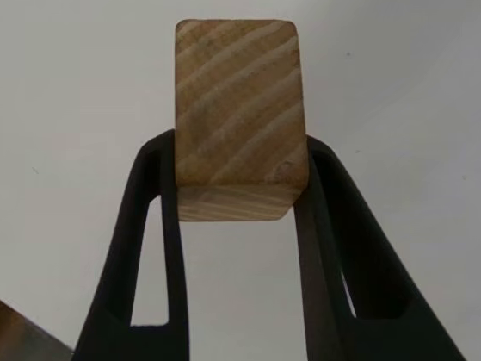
| grip width for the rectangular block | 26 mm |
| longest extent of the rectangular block | 45 mm |
| the rectangular block depth (from camera) | 110 mm |
